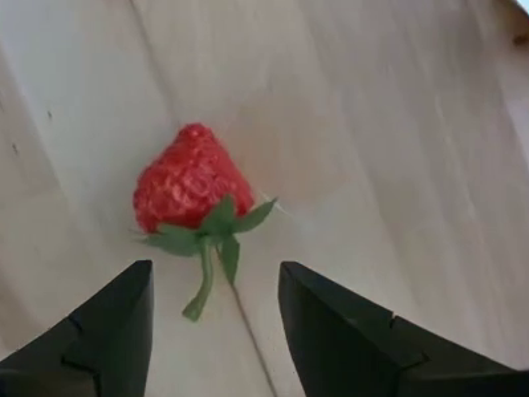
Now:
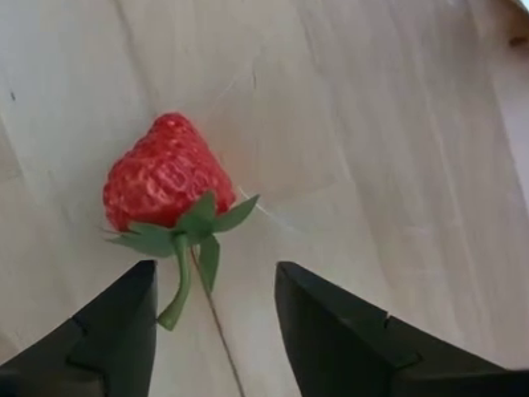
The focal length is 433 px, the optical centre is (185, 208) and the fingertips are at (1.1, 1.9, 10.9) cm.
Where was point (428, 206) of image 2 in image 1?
[443, 204]
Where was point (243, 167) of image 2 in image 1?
[263, 170]
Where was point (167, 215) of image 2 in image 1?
[191, 218]
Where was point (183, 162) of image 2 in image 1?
[205, 170]
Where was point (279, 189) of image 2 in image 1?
[297, 190]
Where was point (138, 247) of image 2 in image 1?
[165, 247]
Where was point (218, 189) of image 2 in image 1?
[236, 193]
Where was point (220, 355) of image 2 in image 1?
[246, 343]
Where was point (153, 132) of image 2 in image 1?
[177, 141]
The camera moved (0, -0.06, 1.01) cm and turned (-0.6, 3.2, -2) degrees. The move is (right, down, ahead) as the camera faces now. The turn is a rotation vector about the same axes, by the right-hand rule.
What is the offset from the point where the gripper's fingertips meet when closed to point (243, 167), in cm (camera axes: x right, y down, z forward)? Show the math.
In image 1: (263, 170)
Lens distortion: small
Without the rotation = (263, 170) rotated by (0.6, -3.2, 2) degrees = (240, 168)
Parallax in x = 240 - 243 = -3 px, too small to triangulate
Estimated depth: about 12.2 cm
Right of the camera = (x - centre x) * depth / focal length = (243 - 185) * 12.2 / 433 = 1.6 cm
Down from the camera = (y - centre y) * depth / focal length = (167 - 208) * 12.2 / 433 = -1.2 cm
From the fingertips = (right, down, depth) - fingertips = (1.6, -1.2, 12.2) - (1.1, 1.9, 10.9) = (0.5, -3.1, 1.3) cm
Between the fingers? no
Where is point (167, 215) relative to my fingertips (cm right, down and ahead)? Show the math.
In image 1: (191, 218)
Lens distortion: small
Without the rotation = (191, 218) rotated by (0.6, -3.2, 2) degrees = (167, 213)
Parallax in y = 213 - 215 = -2 px, too small to triangulate
Estimated depth: about 9.6 cm
Right of the camera = (x - centre x) * depth / focal length = (167 - 185) * 9.6 / 433 = -0.4 cm
Down from the camera = (y - centre y) * depth / focal length = (215 - 208) * 9.6 / 433 = 0.2 cm
From the fingertips = (right, down, depth) - fingertips = (-0.4, 0.2, 9.6) - (1.1, 1.9, 10.9) = (-1.5, -1.7, -1.3) cm
Between the fingers? no
